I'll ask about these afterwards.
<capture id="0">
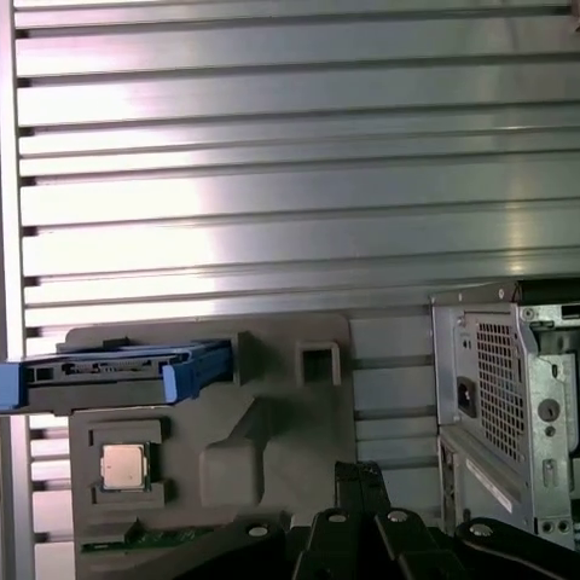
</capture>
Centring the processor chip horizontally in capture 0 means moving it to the right.
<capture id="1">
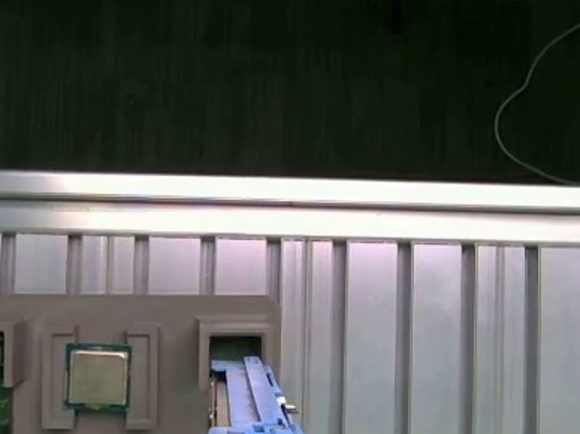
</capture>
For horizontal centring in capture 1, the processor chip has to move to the right.
